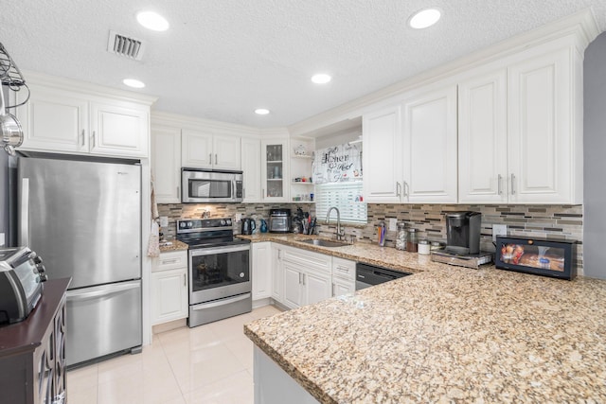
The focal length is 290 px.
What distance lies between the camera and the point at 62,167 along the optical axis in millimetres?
2209

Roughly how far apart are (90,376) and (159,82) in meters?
2.39

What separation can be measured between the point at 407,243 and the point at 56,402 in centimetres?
256

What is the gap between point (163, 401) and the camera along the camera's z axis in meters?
1.94

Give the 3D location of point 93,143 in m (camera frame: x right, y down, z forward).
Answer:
(-1.77, -0.50, 2.41)

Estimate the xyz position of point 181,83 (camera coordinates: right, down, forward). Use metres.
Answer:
(-1.01, -0.98, 2.37)

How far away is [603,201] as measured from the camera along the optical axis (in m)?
1.71

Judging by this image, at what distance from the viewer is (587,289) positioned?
1.48 metres

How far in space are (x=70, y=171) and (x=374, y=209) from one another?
2762 millimetres

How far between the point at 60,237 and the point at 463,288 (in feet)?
9.20

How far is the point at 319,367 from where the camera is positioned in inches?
30.5

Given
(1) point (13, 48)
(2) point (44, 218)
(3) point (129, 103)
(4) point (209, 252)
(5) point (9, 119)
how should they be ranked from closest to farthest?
(5) point (9, 119), (1) point (13, 48), (2) point (44, 218), (3) point (129, 103), (4) point (209, 252)

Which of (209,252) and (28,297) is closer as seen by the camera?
(28,297)

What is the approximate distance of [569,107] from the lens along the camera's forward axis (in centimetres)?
158

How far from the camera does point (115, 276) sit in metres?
2.45

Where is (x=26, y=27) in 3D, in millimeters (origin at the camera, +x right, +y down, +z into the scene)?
(-1550, -979, 1604)

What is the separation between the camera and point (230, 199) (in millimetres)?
3555

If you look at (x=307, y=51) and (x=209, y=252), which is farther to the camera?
(x=209, y=252)

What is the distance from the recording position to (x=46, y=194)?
84.7 inches

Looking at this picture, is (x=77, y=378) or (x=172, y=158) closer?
(x=77, y=378)

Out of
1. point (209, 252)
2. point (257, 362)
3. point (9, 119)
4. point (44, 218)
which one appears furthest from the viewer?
point (209, 252)

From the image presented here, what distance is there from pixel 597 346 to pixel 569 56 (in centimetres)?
156

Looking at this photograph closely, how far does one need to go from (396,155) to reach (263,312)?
235 centimetres
